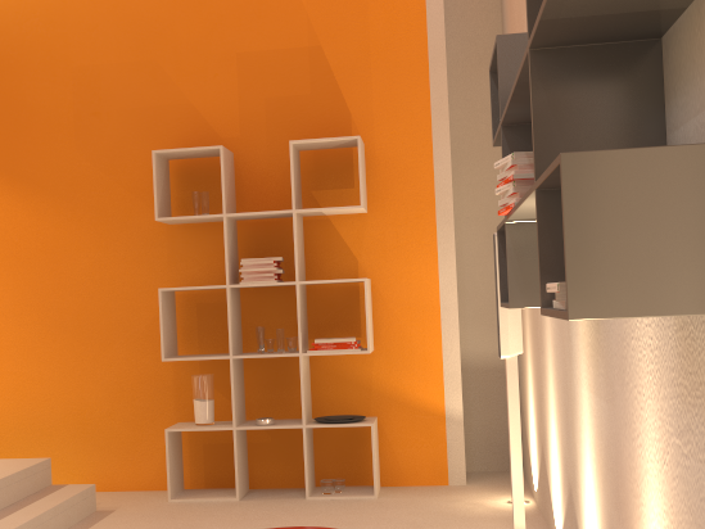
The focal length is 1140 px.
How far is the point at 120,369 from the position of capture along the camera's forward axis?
680cm

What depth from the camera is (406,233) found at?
669 cm

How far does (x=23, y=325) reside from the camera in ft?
22.5

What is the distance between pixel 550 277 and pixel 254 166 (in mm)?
4611

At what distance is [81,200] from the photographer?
6.84 metres

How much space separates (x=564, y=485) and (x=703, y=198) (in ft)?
9.56

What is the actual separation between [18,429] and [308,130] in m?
2.55

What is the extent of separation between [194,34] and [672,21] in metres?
4.99

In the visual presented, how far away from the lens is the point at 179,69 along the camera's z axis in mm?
6818

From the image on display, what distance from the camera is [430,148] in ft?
22.0

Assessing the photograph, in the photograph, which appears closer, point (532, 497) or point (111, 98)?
point (532, 497)

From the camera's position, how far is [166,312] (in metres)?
6.48

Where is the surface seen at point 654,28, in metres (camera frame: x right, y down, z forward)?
(0.56, -0.44, 2.21)

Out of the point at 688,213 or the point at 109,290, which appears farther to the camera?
the point at 109,290

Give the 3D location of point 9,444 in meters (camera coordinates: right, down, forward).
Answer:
(-2.11, 1.11, 6.84)

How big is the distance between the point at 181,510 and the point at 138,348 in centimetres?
115

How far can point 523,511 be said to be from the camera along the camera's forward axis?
4125 mm

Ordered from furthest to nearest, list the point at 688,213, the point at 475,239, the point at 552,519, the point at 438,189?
1. the point at 475,239
2. the point at 438,189
3. the point at 552,519
4. the point at 688,213

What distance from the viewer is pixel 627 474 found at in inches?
117

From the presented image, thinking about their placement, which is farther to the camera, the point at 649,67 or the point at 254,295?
the point at 254,295

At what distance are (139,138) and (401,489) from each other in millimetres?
2600

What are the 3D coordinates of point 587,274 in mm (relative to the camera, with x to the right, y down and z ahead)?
(364, 16, 1824)

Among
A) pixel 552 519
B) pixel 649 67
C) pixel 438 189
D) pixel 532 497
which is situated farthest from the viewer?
pixel 438 189
